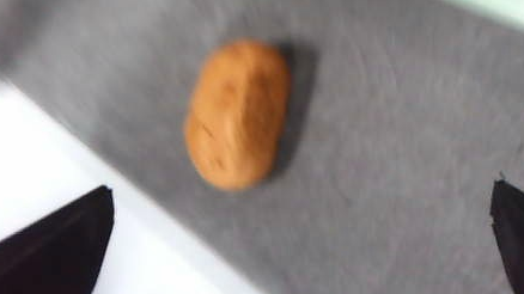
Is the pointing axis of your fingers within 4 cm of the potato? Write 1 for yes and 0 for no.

0

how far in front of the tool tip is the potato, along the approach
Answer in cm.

17.4 cm

